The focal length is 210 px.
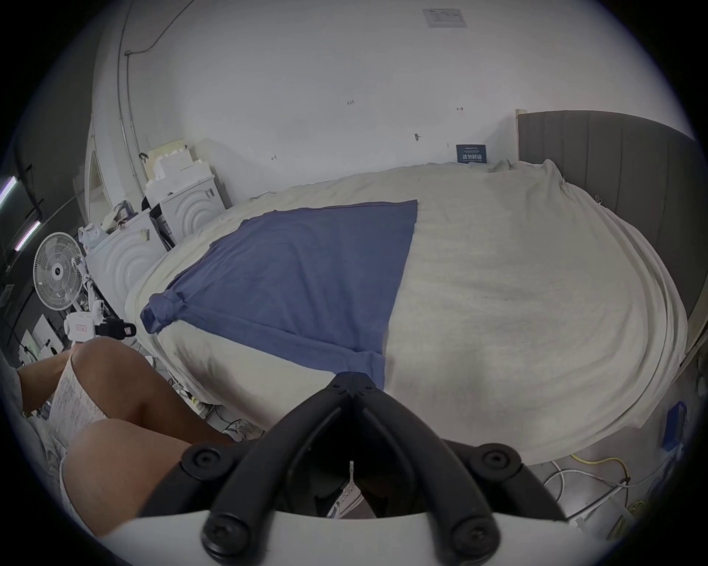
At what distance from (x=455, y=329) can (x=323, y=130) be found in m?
1.352

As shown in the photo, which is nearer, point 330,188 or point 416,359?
point 416,359

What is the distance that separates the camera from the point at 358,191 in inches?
27.88

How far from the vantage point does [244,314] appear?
0.975ft

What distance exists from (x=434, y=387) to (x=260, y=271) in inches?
14.17

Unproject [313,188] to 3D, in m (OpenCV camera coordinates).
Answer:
(-0.220, -0.507, 1.035)

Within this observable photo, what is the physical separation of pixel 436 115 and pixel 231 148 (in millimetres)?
1514

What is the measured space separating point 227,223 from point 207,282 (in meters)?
0.639

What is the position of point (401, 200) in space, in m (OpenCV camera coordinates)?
(0.128, -0.226, 0.535)

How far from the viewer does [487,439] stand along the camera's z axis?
0.384ft

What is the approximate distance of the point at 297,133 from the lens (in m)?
1.113

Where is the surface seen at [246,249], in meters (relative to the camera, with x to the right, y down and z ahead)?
(-0.280, -0.087, 0.495)

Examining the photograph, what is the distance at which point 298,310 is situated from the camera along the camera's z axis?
28.0 cm

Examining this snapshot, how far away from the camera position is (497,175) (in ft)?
1.811

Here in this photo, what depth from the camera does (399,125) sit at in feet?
3.100

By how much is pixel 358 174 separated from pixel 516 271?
1071mm

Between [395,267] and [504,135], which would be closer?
[395,267]

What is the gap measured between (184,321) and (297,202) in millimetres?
642

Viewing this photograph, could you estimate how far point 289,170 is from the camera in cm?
129.9

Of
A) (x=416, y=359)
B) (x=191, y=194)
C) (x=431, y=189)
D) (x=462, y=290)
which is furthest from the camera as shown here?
(x=191, y=194)

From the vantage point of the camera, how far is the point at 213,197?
1382mm

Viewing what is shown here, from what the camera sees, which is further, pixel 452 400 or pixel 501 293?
pixel 501 293

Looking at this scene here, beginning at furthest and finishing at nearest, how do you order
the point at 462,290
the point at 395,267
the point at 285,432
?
the point at 395,267 > the point at 462,290 > the point at 285,432
